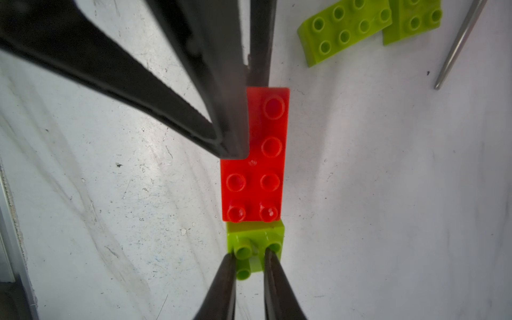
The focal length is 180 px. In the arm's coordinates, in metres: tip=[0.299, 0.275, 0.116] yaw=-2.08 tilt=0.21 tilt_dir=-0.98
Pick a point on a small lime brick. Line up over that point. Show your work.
Small lime brick: pixel (253, 236)
Where the gripper would land: (250, 262)
Gap right in the image ≈ 0.002 m
Gap up in the image ≈ 0.014 m
Image right, in the arm's axes = (cos(yaw), sin(yaw)) = (cos(-2.08), sin(-2.08)) = (-0.487, -0.873)
Image up, in the arm's axes = (-sin(yaw), cos(yaw)) = (0.873, -0.487)
Move = gap right × image right + gap up × image up = 0.002 × (-0.487, -0.873) + 0.014 × (0.873, -0.487) = (0.011, -0.009) m
Goal = tip + move = (0.299, 0.275) + (0.011, -0.009) = (0.310, 0.266) m
Distance to move = √(0.011² + (-0.009)²) = 0.014 m
Already lined up (within 0.02 m)? 0.014 < 0.02, so yes
